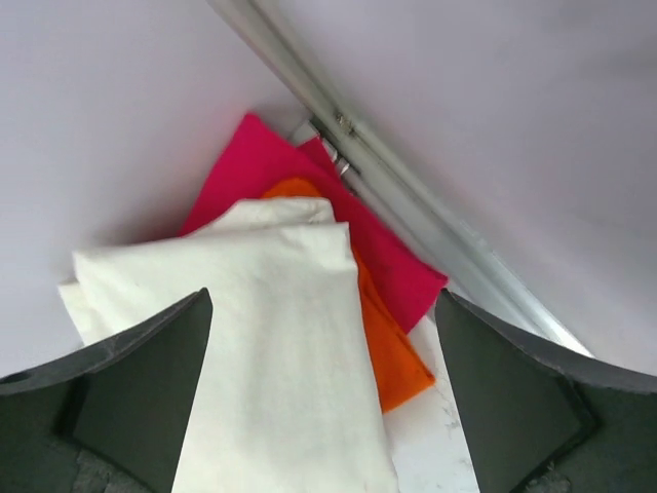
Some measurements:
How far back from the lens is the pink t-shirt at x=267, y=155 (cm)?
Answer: 34.6
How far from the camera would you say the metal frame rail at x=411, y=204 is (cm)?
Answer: 34.5
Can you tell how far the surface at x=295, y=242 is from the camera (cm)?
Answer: 30.1
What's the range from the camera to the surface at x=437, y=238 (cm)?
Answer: 33.3
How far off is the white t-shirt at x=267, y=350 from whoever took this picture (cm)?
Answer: 29.0
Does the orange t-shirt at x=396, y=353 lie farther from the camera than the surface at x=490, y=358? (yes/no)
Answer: Yes.
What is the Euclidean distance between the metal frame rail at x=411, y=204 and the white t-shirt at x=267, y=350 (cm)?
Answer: 16.9
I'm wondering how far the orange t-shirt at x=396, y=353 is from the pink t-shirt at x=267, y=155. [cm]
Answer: 19.5
